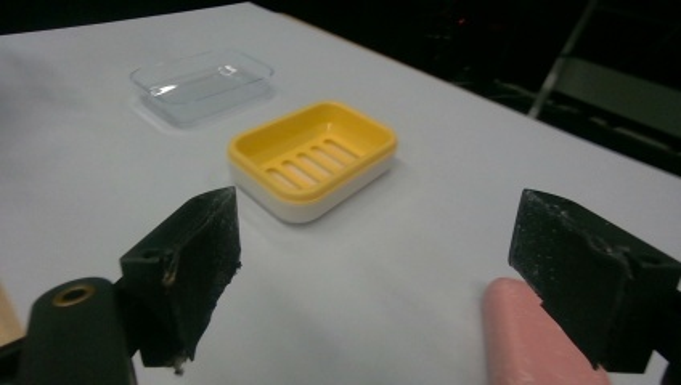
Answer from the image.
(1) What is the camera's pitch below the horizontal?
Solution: 42°
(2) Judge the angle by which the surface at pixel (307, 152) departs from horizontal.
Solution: 7°
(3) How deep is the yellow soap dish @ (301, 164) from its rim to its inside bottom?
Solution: 0.026m
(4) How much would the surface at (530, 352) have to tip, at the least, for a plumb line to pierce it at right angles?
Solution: 8°
